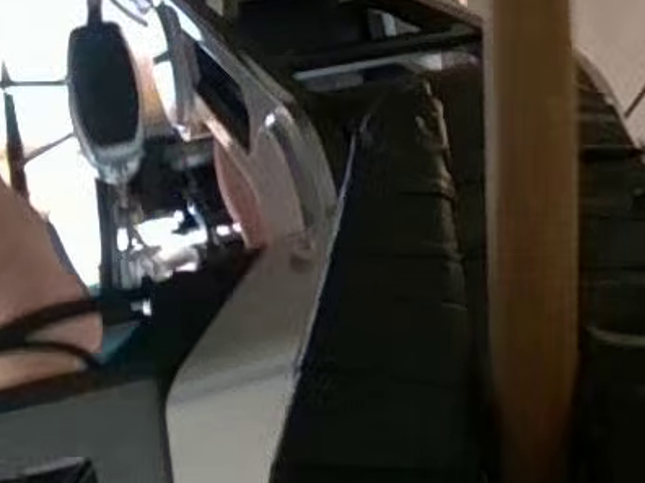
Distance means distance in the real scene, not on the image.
The vector from point (x=241, y=285) to point (x=49, y=326) has a length of 7.3 cm.
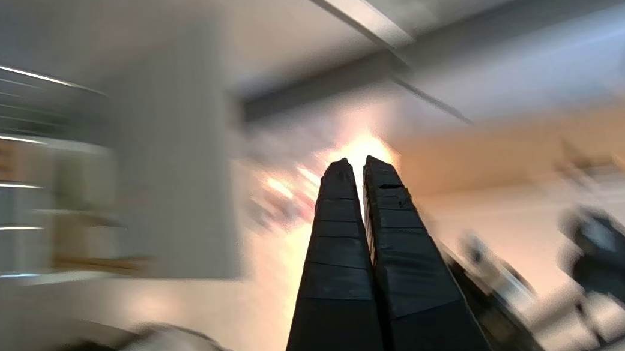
The vector from point (x=18, y=313) to point (x=266, y=92) has a length of 72.5 cm.
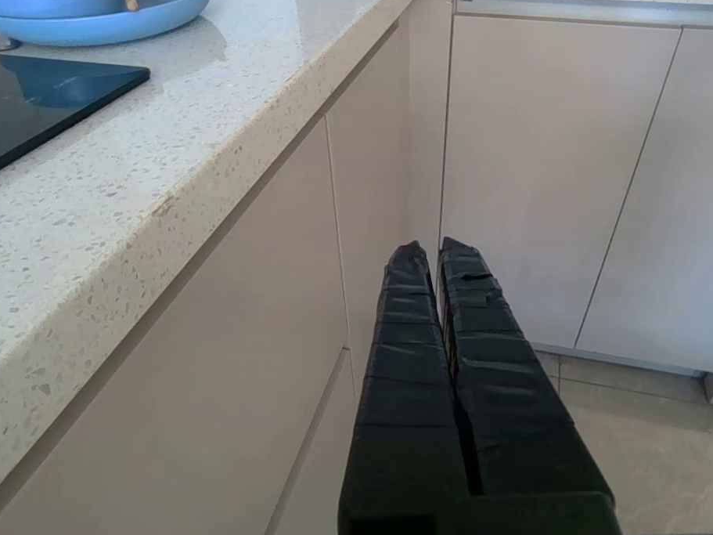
The vector from point (x=126, y=227) to point (x=689, y=384) has a length of 122.0 cm.
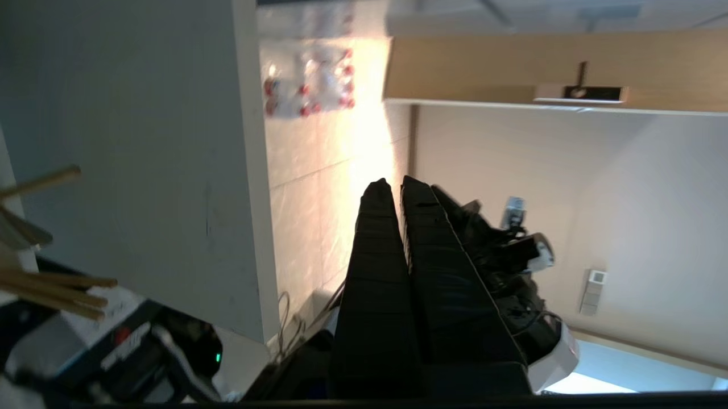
The vector from point (x=348, y=208) to point (x=297, y=332) has a length of 65.5 cm.
